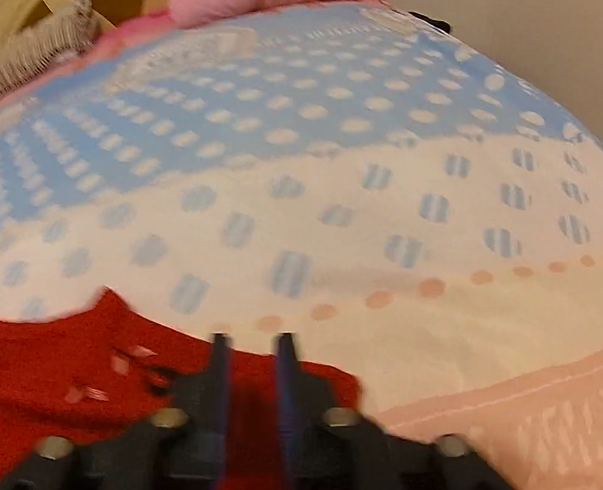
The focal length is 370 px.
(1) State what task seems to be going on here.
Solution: The gripper seems to be reaching for or handling a piece of red fabric on a bed.
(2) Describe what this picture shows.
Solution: A dark two-fingered gripper is over a red cloth item on a bed with a blue, white and peach cover patterned with dots, with a pink item and other soft-looking things at the far end.
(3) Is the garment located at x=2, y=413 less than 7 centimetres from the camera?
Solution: No
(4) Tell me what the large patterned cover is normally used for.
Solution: It is normally used to cover a bed.
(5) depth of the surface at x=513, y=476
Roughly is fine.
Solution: The depth is 13 centimetres.
